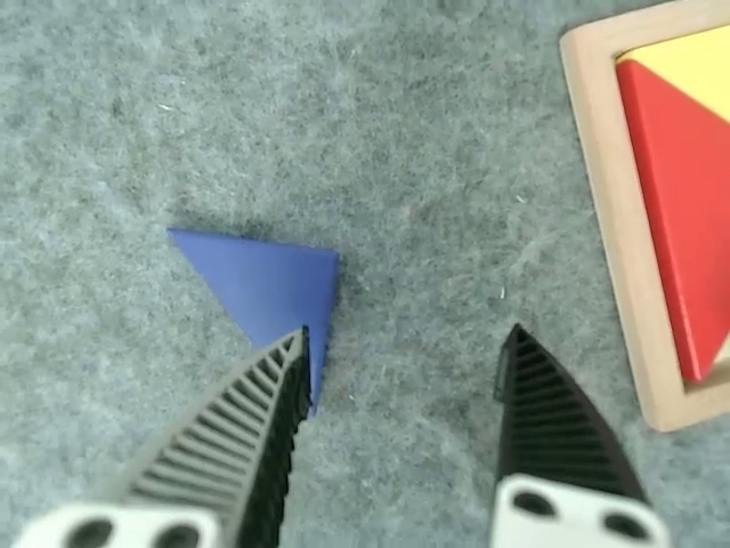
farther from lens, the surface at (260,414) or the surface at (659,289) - the surface at (659,289)
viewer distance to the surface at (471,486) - 16.1cm
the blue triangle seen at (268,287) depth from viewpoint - 14.3cm
